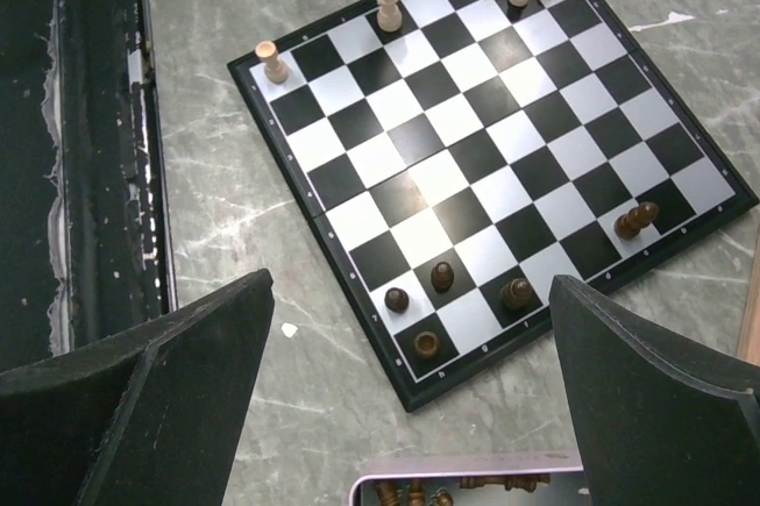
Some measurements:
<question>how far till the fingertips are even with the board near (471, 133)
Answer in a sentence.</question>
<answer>Moving straight along its axis, the tool tip reaches the level of the board near (471, 133) after 20.1 cm.</answer>
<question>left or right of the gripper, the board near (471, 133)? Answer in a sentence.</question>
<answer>To grasp the board near (471, 133), the jaws have to slide right.</answer>
